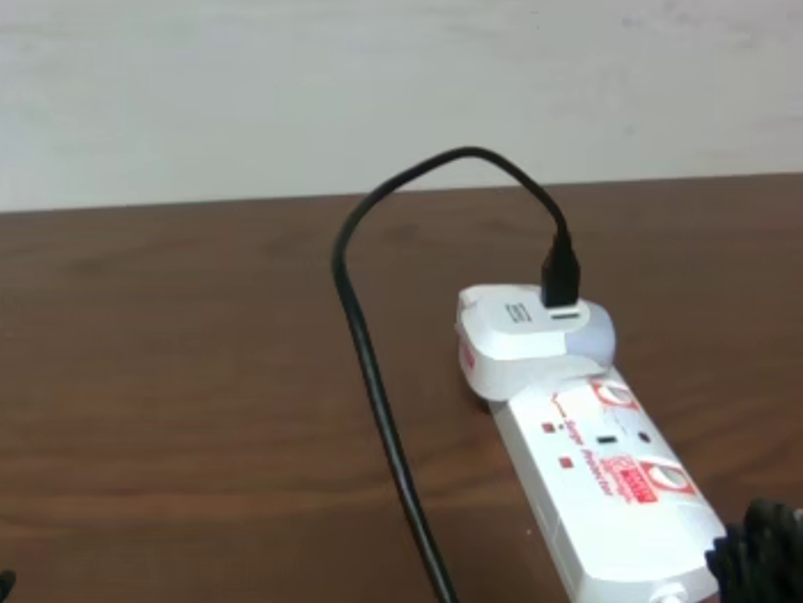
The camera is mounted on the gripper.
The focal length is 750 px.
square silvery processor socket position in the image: no square silvery processor socket visible
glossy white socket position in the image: (x=599, y=473)
